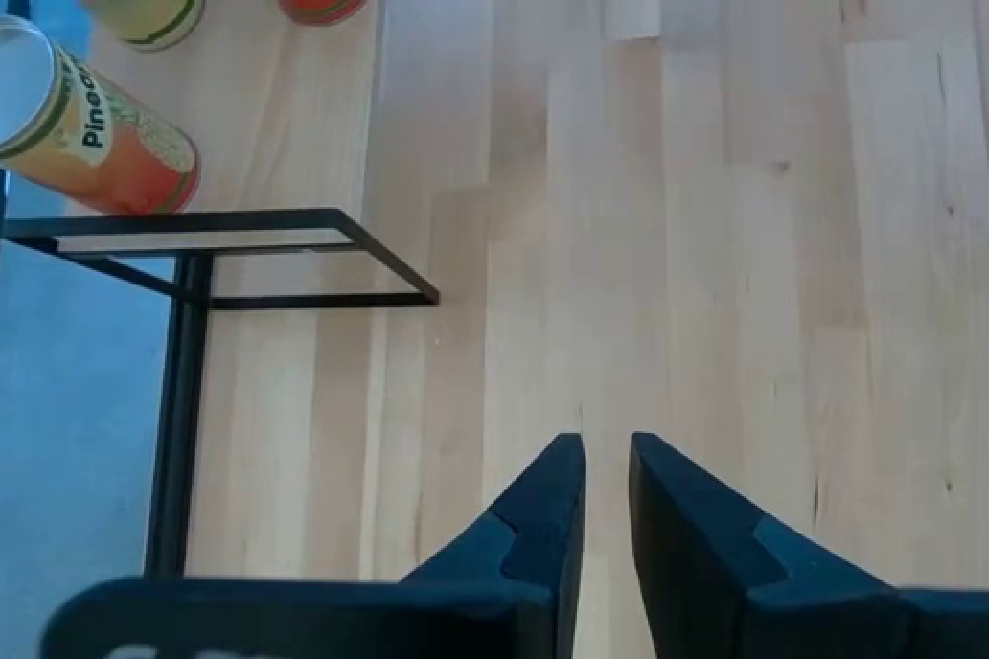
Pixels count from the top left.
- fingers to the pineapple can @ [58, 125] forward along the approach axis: 8.3 inches
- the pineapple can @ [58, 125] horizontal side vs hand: Left
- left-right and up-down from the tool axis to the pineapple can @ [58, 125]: 9.4 inches left and 2.2 inches up
